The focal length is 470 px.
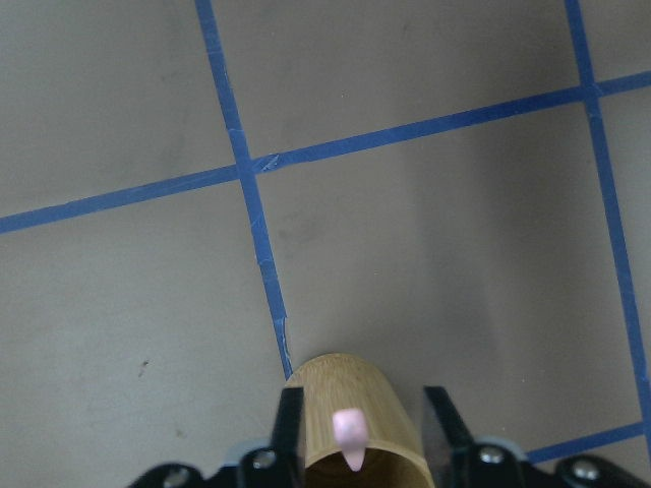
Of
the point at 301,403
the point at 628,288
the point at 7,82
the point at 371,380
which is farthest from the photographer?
the point at 628,288

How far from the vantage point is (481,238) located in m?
0.319

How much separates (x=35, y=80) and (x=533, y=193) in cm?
33.2

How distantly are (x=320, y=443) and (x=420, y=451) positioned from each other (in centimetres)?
4.3

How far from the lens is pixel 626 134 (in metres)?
0.319

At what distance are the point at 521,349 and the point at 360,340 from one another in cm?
11.1

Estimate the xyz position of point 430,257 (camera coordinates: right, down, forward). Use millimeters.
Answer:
(69, 9, 318)

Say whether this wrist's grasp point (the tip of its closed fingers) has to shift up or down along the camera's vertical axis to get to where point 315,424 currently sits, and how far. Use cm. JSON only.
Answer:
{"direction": "down", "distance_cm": 2.6}

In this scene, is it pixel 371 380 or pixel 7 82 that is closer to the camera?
pixel 371 380

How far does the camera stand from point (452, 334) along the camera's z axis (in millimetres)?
322

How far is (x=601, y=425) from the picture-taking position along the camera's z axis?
331 millimetres

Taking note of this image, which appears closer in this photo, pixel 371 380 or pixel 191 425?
pixel 371 380

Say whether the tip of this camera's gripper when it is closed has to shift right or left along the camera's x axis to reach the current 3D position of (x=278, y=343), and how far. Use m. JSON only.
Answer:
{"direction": "left", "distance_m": 0.045}

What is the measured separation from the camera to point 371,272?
31.6 cm

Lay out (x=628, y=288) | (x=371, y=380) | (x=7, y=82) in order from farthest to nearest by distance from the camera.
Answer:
(x=628, y=288) → (x=7, y=82) → (x=371, y=380)

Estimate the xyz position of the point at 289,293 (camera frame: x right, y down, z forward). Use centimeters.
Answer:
(-2.5, 3.3, 31.4)

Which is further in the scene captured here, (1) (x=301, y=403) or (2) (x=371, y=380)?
(2) (x=371, y=380)

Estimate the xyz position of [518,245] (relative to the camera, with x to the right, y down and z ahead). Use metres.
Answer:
(0.129, 0.001, 0.320)

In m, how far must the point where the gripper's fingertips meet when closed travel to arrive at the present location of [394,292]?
0.163

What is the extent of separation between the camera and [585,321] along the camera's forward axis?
1.069 feet

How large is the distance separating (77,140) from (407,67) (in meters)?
0.217

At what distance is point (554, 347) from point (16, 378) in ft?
1.186

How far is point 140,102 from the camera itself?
30.2 centimetres

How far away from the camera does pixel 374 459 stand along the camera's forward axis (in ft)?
0.971

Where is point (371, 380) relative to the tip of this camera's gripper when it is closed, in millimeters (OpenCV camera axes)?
(14, 22, 115)

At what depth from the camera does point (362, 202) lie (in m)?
0.313

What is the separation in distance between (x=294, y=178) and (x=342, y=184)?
3.2 cm
